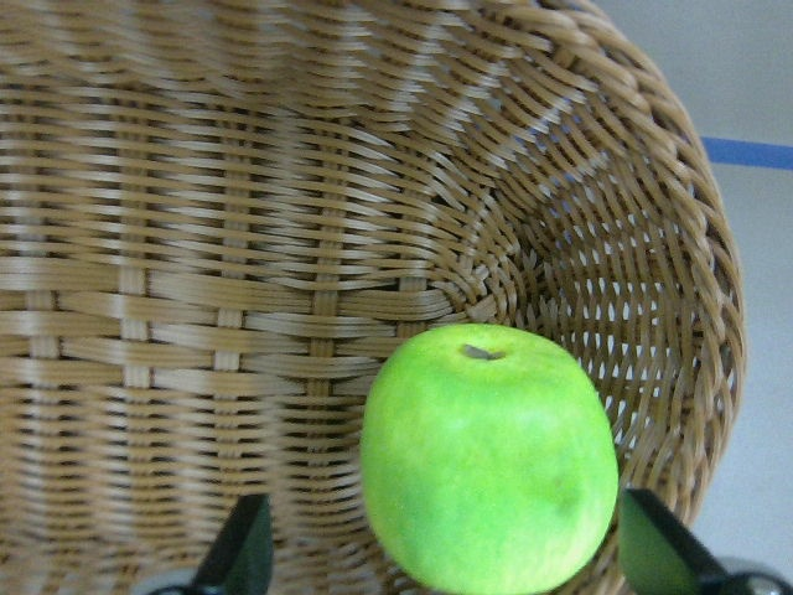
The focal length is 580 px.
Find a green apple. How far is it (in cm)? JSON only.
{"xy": [488, 459], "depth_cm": 15.9}
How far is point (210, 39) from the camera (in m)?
0.178
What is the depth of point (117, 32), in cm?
17.6
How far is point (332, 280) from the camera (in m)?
0.214
